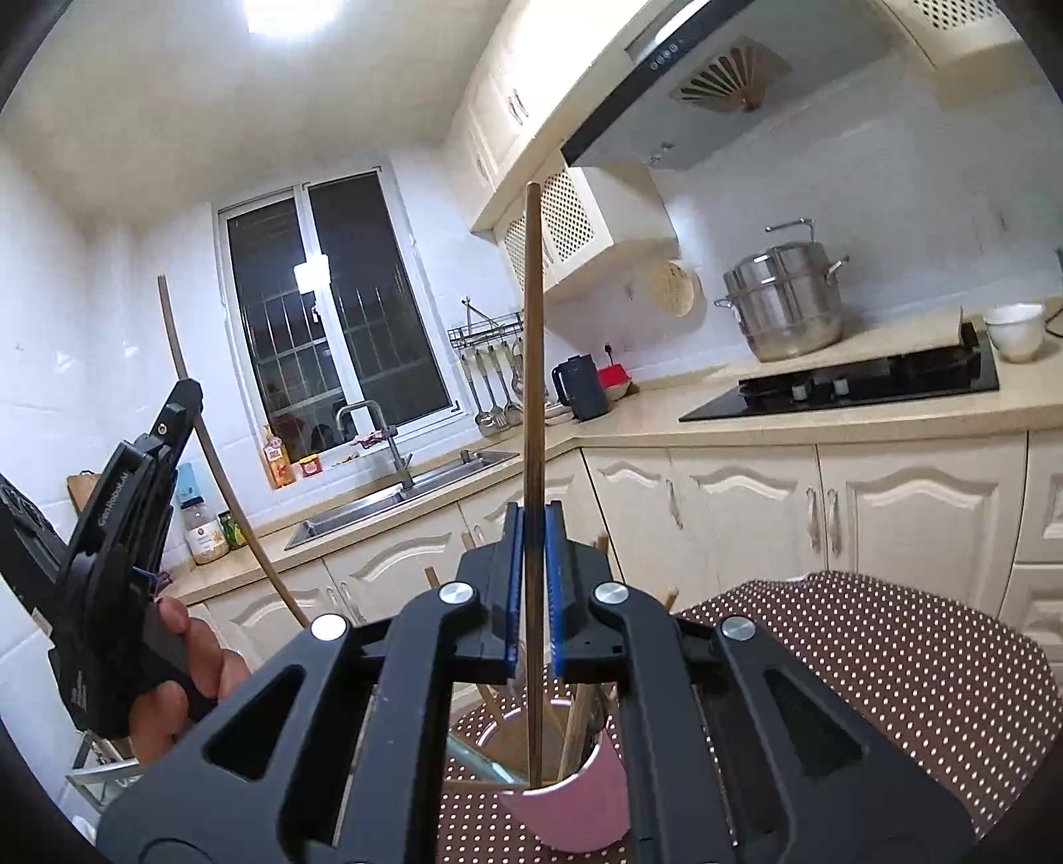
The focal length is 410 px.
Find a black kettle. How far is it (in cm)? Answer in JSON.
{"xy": [577, 385], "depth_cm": 149.2}
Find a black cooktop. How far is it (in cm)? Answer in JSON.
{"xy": [836, 388], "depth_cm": 61.4}
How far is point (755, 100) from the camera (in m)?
0.683
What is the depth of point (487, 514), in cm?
116.7
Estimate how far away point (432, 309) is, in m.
1.758
